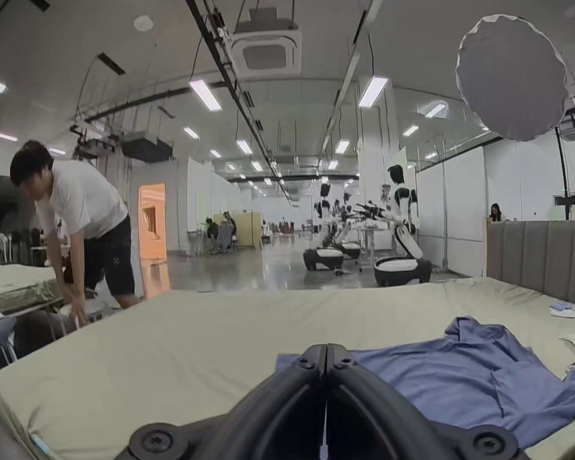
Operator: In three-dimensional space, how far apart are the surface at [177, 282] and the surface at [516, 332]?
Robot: About 4.6 meters
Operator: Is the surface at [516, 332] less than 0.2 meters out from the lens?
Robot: No
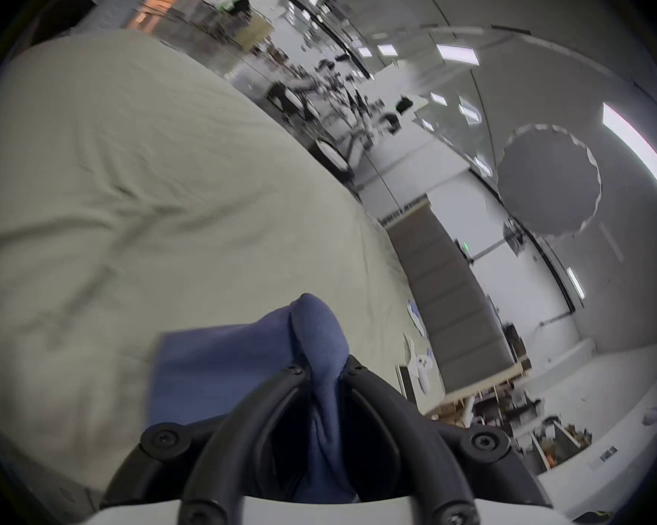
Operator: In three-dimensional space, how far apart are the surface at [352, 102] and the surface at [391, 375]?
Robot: About 2.8 meters
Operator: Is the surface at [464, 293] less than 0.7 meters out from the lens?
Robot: No
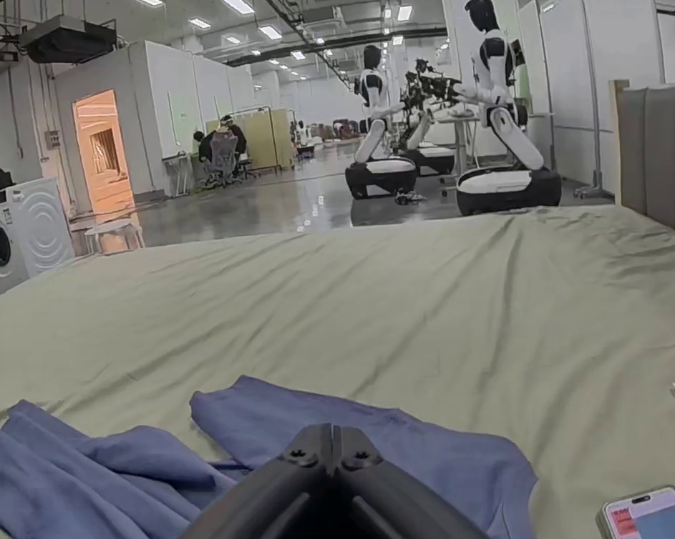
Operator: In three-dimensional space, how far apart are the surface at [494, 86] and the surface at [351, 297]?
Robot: About 2.2 meters
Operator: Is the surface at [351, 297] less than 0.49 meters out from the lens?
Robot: No
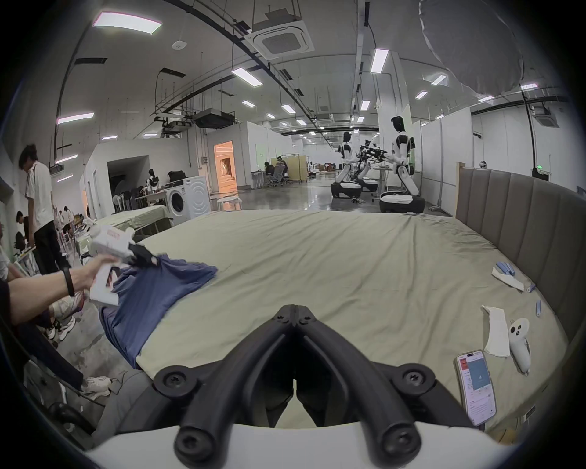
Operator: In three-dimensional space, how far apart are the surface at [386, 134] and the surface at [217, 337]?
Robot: About 6.5 meters
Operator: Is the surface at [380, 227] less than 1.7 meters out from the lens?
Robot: Yes
